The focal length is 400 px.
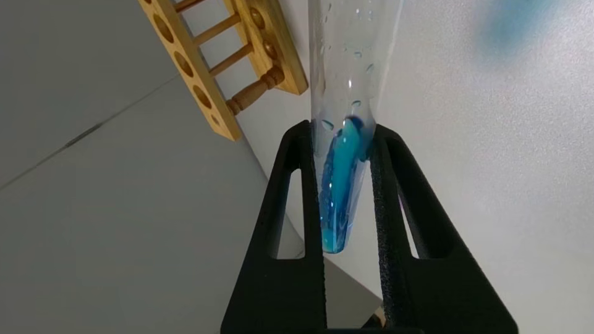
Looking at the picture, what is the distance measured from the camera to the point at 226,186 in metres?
0.634

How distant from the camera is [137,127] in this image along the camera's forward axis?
1.702 ft

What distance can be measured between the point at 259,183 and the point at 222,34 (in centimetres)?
29.5

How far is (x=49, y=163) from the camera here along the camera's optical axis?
0.469 meters

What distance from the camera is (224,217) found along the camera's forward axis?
649 millimetres

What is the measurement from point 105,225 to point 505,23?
0.518 meters

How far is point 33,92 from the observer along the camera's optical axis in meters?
0.435

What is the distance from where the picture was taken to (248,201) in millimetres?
670

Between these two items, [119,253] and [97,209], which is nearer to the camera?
[97,209]

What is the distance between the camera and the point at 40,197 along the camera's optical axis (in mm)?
475

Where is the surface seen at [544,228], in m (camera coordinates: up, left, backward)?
(-0.039, -0.159, -0.250)

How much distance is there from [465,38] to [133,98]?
1.371 ft

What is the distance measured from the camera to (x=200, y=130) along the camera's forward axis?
57.4 cm

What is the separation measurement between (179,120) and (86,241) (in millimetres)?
196

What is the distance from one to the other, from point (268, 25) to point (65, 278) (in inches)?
16.83

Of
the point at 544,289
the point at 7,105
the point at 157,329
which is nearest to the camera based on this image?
the point at 544,289

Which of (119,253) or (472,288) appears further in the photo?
(119,253)

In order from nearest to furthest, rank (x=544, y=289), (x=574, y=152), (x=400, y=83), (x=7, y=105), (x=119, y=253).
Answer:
(x=574, y=152)
(x=400, y=83)
(x=544, y=289)
(x=7, y=105)
(x=119, y=253)

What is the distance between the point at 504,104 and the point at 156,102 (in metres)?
0.430

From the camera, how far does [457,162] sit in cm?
27.5

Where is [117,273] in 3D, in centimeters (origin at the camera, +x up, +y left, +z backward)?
(-14.8, 24.8, -56.5)

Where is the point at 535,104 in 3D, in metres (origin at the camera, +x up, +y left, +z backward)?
(0.032, -0.122, -0.197)

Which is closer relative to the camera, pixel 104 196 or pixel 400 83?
pixel 400 83
